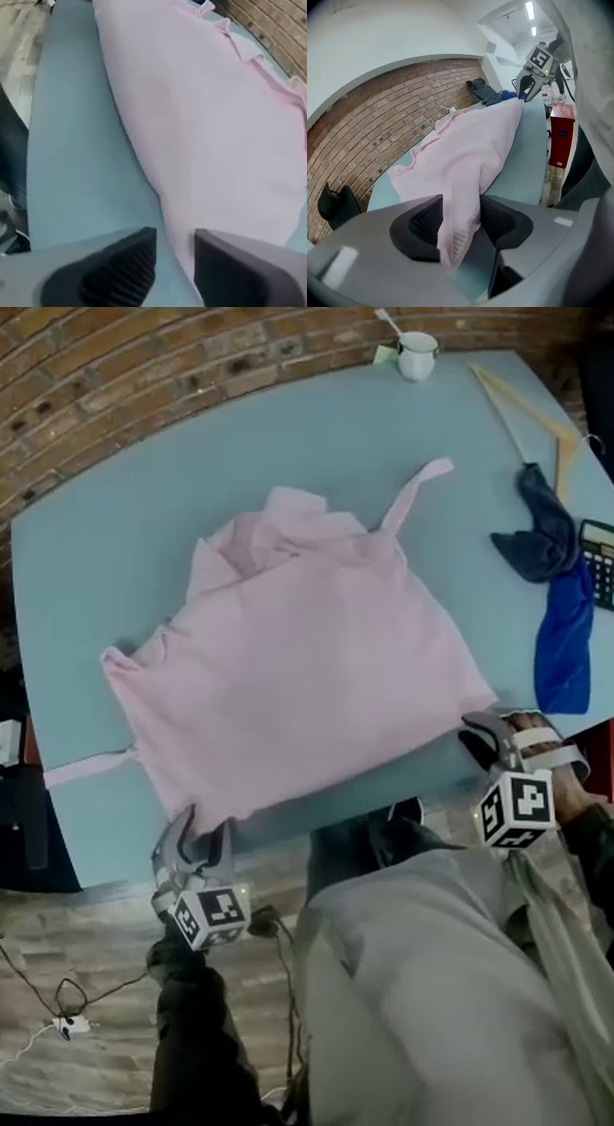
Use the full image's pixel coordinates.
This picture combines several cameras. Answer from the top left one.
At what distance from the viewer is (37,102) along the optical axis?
140 millimetres

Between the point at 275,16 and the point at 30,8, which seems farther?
the point at 30,8

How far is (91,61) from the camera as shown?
187mm

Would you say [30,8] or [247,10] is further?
[30,8]

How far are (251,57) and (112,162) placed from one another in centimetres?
34.0

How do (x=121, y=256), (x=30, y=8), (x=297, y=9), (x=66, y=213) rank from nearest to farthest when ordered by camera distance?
(x=121, y=256) < (x=66, y=213) < (x=297, y=9) < (x=30, y=8)

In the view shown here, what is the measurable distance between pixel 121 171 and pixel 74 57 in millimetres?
136

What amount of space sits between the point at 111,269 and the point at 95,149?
9.0 centimetres

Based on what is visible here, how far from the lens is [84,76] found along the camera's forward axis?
0.571 feet

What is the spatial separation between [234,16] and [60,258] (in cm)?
114.8

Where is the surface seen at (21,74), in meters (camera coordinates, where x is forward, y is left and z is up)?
(0.967, 0.809, 0.458)

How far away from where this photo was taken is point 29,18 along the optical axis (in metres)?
1.223

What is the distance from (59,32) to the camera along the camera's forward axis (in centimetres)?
19.0

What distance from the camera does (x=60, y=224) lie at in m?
0.109

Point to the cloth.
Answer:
(200, 131)

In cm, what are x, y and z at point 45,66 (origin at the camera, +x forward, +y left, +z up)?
(16.0, 10.7, 8.2)

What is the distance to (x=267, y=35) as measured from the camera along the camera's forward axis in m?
0.651

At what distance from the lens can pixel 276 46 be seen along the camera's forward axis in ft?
2.057
